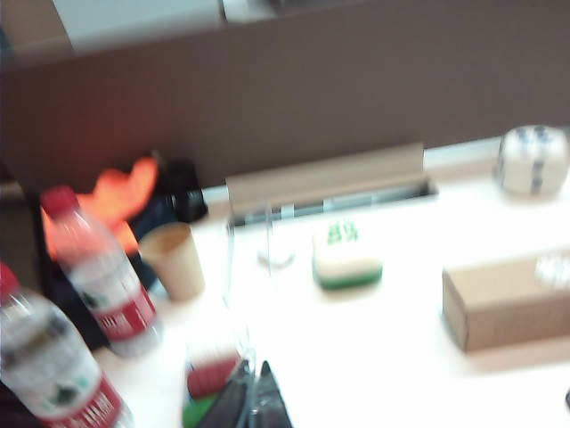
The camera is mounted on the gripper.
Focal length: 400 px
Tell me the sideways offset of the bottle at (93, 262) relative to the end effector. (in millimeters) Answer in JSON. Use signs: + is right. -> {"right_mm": -201}
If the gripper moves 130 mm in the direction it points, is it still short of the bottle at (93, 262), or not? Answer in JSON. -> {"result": true}
